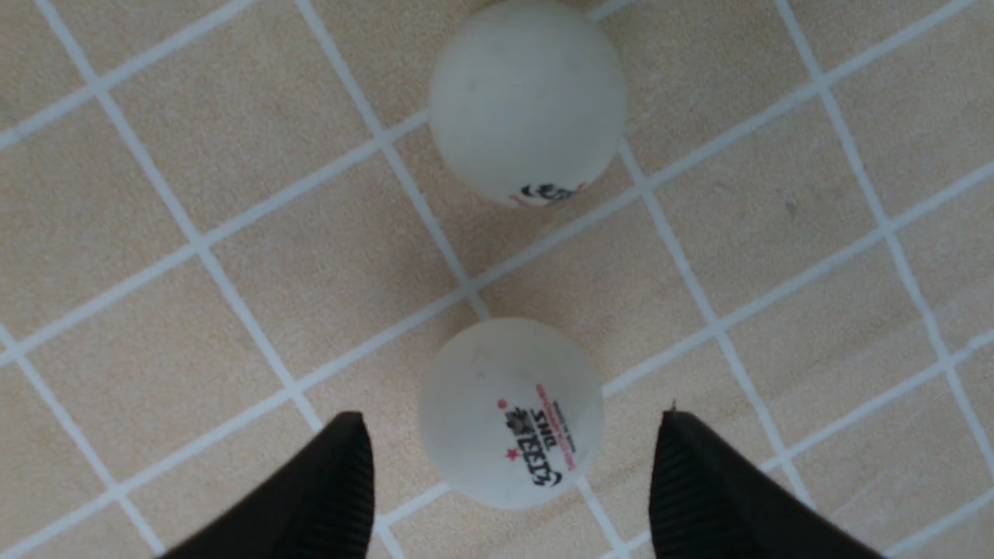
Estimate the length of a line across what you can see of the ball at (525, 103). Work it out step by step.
Actual span ≈ 3.8 cm
Opposite edges: (429, 103), (627, 103)
Span in the image = 627 - 429 = 198 px
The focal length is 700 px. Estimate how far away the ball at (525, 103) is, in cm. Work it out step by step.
Depth = focal length * actual span / span in the image = 700 * 3.8 / 198 = 13.4 cm
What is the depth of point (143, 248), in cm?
16.2
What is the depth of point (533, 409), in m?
0.134
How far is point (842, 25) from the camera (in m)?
0.168
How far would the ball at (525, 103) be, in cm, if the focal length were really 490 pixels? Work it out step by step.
Depth = focal length * actual span / span in the image = 490 * 3.8 / 198 = 9.4 cm
